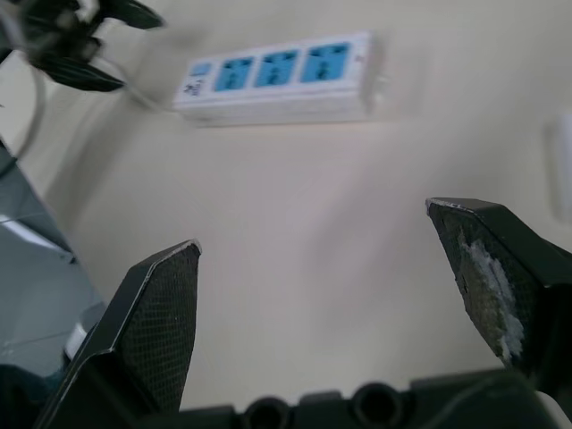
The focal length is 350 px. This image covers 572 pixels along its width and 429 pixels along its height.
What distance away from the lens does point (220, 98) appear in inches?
11.04

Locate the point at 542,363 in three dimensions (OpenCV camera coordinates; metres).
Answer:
(0.046, 0.026, 0.061)

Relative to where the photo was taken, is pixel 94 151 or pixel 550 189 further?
pixel 94 151

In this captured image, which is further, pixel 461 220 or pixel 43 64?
pixel 43 64

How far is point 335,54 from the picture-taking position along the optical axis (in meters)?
0.247

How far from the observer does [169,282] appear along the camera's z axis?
81 millimetres

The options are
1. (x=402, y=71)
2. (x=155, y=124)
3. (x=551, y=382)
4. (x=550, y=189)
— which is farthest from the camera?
(x=155, y=124)

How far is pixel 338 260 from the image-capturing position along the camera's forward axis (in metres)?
0.210

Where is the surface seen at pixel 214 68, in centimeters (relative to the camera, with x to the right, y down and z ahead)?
(-5.7, -12.3, 29.6)

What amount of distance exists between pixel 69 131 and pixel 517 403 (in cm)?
48.3

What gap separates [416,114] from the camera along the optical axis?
238 millimetres

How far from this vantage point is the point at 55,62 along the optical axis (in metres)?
0.280

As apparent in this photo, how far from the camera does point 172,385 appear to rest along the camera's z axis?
0.240ft

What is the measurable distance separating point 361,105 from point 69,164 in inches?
12.96

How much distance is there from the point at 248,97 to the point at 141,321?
0.229 meters

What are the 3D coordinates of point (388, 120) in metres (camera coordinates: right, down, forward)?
(0.074, -0.065, 0.243)

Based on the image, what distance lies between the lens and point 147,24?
32.1 centimetres

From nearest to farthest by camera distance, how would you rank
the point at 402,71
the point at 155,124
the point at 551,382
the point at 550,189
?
the point at 551,382 < the point at 550,189 < the point at 402,71 < the point at 155,124

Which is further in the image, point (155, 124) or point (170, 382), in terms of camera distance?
point (155, 124)

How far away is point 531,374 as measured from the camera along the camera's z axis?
64mm

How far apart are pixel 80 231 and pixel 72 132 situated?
143mm

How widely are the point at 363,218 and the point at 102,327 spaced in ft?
0.576
